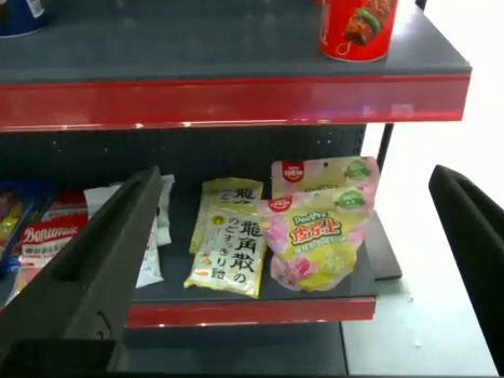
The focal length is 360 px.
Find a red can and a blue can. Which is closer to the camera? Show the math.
Red can: pixel (357, 23), depth ≈ 29.1 cm
Blue can: pixel (10, 15), depth ≈ 36.5 cm
Compare the depths: 29.1 < 36.5
Closer to the camera: red can
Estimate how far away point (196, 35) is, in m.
0.371
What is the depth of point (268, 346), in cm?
93.8
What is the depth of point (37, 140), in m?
0.724
